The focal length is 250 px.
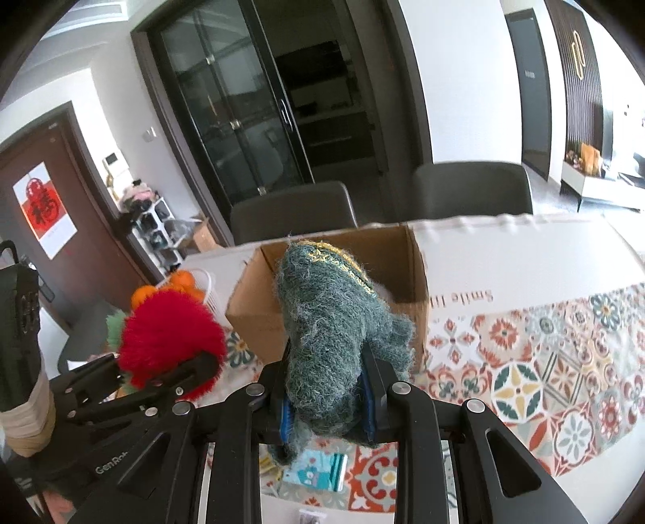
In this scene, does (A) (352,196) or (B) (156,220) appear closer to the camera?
(B) (156,220)

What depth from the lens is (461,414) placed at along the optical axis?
6.3 cm

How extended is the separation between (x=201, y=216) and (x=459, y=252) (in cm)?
177.3

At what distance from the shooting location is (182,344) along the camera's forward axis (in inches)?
4.87

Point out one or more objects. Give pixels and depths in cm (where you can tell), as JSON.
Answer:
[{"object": "box", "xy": [250, 315]}, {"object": "patterned tablecloth", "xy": [544, 363]}, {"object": "dark green woolly soft toy", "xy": [327, 323], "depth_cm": 8.7}, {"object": "small teal card", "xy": [319, 476], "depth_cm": 22.7}]

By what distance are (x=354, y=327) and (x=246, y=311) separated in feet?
0.870

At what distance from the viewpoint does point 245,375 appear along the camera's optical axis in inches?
15.50

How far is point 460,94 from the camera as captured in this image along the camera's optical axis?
34.80 inches

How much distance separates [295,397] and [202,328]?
8.9 centimetres

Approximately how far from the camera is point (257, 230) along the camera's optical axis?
70.6 centimetres

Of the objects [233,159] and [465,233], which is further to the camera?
[233,159]

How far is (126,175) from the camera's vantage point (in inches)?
55.46

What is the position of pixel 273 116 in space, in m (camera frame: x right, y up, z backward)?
(-0.312, 0.959, -1.235)

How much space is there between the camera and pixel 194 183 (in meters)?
1.489

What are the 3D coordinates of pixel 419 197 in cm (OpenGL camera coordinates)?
(24.5, 21.1, -59.8)

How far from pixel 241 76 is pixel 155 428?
1.652m

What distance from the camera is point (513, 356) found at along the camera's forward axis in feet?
0.928

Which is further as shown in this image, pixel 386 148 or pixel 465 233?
pixel 386 148
